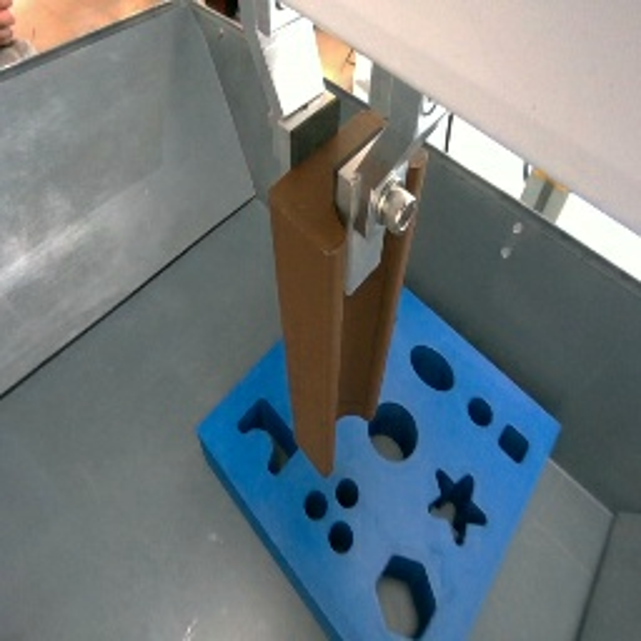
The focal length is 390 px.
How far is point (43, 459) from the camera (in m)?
0.365
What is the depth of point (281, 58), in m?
0.117
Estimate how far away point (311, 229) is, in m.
0.122
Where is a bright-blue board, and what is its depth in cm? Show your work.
Pixel: (464, 436)
Endpoints: (289, 577), (486, 364)
Size in pixels = √((486 - 289)² + (577 - 364)²) = 290 px
Physical size ≈ 22.9 cm
Depth = focal length × physical size / size in pixels = 390 × 22.9 / 290 = 30.8 cm
